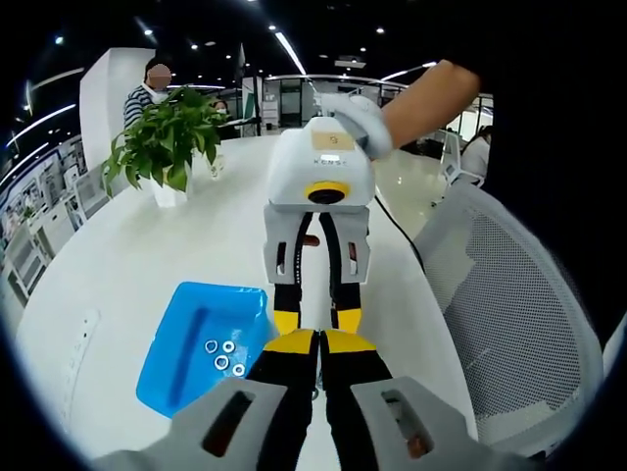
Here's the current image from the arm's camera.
measured depth of the surface at column 264, row 98:
500 centimeters
the surface at column 410, row 199 camera distance:
235 centimeters
viewer distance to the surface at column 317, row 309:
26 centimeters
the surface at column 485, row 311 or the surface at column 358, row 278 farther away:
The surface at column 485, row 311
camera-to-surface at column 243, row 299 distance:
23 centimeters
camera-to-surface at column 232, row 240 distance:
38 centimeters
the surface at column 317, row 309 → the surface at column 264, row 98 length:
650 centimeters
